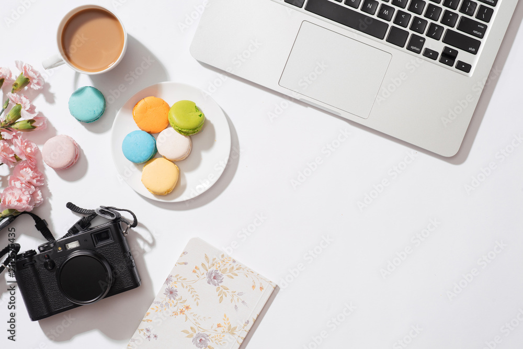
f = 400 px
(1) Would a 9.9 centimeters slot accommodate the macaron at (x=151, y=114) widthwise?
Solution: Yes
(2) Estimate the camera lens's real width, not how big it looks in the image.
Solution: 5.9 centimeters
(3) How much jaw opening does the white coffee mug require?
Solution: 7.0 centimeters
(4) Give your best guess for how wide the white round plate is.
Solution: 13.5 centimeters
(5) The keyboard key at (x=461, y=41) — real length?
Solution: 3.9 centimeters
